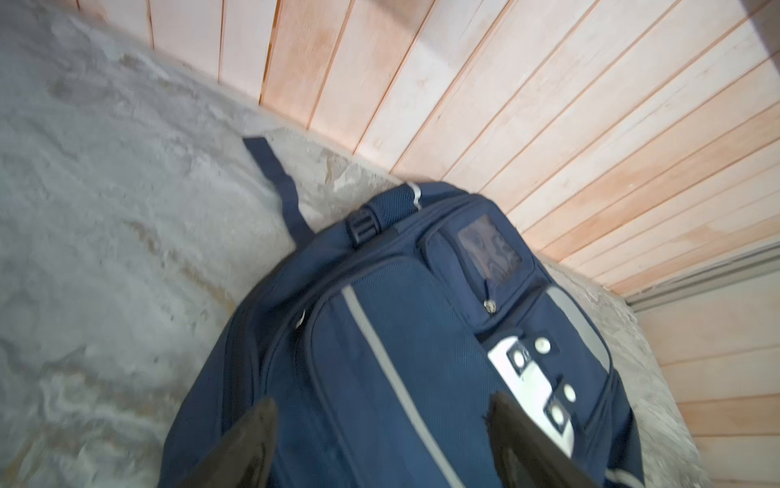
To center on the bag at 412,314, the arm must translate right.
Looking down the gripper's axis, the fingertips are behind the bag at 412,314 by 0.125m.
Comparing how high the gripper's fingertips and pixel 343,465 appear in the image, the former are higher.
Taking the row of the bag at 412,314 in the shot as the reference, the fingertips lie below it.
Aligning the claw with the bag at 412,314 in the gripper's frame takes 0.028m to the right and 0.063m down.
